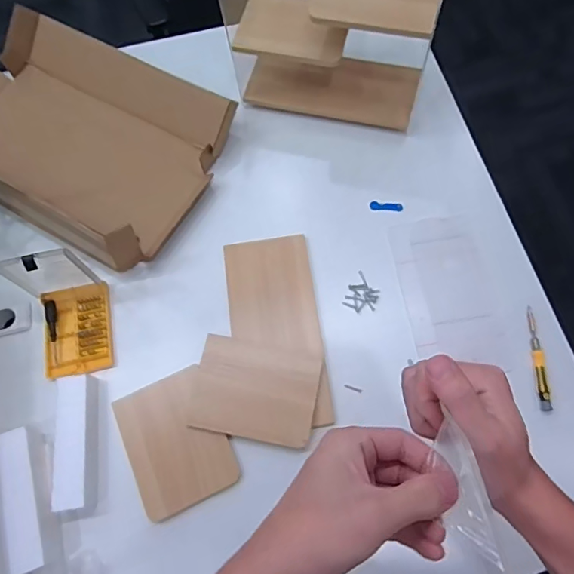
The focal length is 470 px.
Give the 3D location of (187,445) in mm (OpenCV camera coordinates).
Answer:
(-157, 251, 751)

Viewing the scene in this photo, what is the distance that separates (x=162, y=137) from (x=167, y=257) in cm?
27.3

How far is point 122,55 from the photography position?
37.58 inches

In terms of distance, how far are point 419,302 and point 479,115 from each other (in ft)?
4.408

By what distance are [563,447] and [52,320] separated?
0.871m

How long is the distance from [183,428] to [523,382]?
0.555m

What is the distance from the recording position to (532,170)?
1701 millimetres

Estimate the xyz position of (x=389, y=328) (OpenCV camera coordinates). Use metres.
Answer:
(0.179, 0.072, 0.808)

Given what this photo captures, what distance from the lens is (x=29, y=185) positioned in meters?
0.944

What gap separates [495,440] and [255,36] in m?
0.804

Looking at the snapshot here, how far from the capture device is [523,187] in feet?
5.695

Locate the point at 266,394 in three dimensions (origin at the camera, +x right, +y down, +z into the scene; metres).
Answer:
(-0.032, 0.176, 0.773)

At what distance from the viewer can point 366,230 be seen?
2.860ft

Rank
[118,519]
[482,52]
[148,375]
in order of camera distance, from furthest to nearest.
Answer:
[482,52]
[148,375]
[118,519]

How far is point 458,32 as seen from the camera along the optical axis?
2.003 m

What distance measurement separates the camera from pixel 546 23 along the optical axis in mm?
1866

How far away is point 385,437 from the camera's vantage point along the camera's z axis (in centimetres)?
31.1

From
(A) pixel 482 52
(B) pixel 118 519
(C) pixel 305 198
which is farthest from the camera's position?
(A) pixel 482 52

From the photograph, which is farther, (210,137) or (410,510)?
(210,137)

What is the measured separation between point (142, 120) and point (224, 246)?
33.9cm

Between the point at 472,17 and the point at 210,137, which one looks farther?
the point at 472,17

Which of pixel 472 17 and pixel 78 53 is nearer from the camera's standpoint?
pixel 78 53

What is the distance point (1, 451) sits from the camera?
0.725 m
